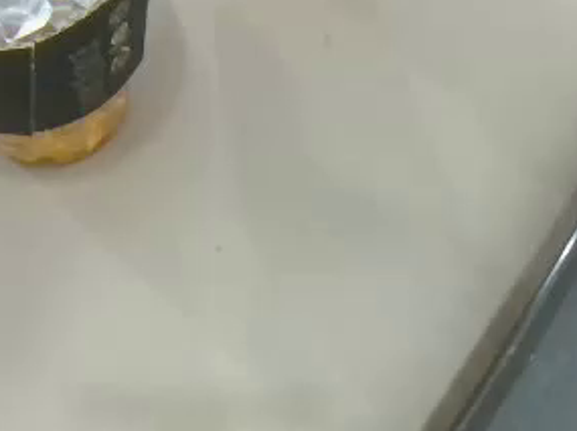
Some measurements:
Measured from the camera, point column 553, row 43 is 31 cm away.
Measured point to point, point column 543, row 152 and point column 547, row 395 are 10 cm apart.
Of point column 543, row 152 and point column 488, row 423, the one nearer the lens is point column 488, row 423.
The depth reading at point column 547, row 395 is 25 cm.
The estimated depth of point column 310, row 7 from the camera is 29 cm.
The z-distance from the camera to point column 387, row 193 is 27 cm.
